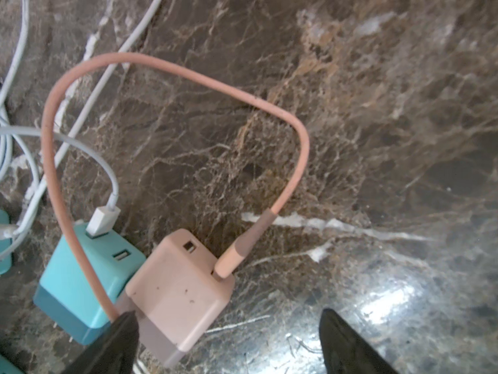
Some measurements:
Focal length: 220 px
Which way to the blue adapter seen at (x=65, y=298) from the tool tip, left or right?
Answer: Left.
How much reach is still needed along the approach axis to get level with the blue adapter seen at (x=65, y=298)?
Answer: 1.6 cm.
